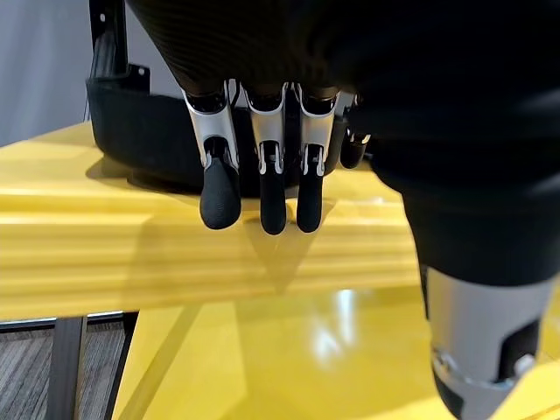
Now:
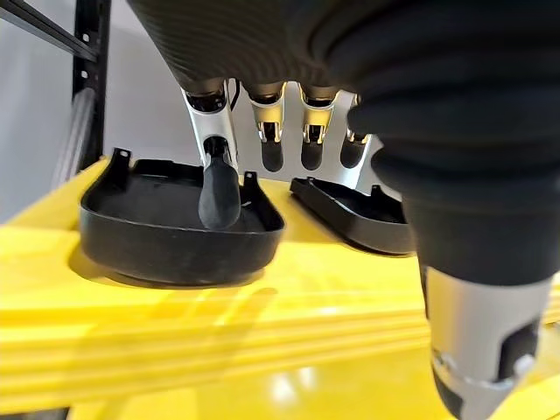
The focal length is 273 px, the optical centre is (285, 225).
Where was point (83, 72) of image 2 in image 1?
[101, 15]
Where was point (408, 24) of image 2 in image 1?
on the gripper
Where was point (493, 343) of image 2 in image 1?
on the gripper
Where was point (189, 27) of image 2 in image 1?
on the gripper
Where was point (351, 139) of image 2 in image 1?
on the gripper
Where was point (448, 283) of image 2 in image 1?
on the gripper
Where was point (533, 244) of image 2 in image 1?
on the gripper
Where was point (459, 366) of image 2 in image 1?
on the gripper
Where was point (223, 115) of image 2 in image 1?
on the gripper
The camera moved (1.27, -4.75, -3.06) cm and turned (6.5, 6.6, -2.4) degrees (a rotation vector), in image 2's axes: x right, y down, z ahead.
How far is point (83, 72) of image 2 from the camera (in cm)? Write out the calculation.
In image 1: (101, 15)
Lens distortion: small
Corrected for the turn = (101, 15) rotated by (-6.5, -6.6, 2.4) degrees = (78, 38)
Shift in y = 38 − 72 = -34 px
Pixels from centre = 38 − 225 = -187 px
Depth = (focal length × move down − pixels from centre × move ahead) ÷ shift = (273 × (-4.75) − (-187) × (-3.06)) ÷ (-34) = (-1296.75 − 572.22) ÷ (-34) = -1868.97 ÷ (-34) = 55.0 cm
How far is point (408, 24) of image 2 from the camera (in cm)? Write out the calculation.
In image 1: it moves with the camera, so can't triangulate
Depth ≈ 4.6 cm
